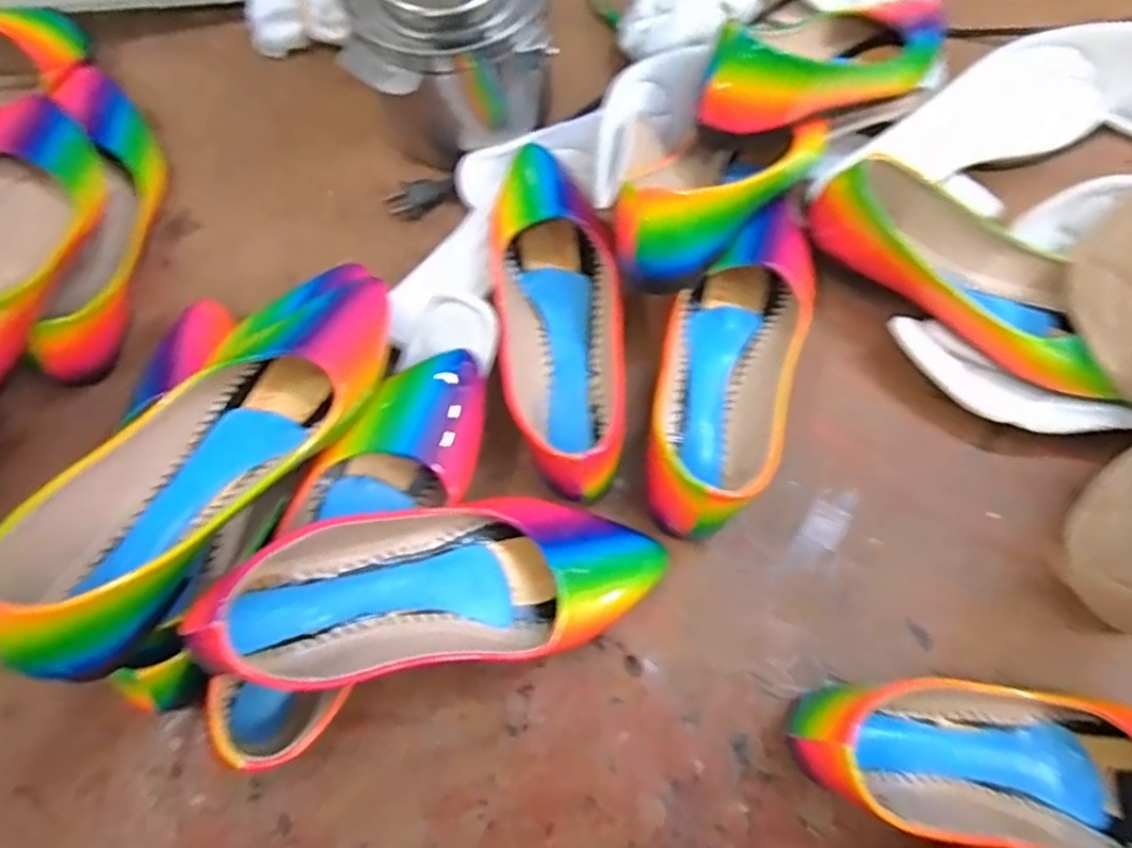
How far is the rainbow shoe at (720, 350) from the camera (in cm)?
44.2
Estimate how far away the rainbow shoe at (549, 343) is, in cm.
45.5
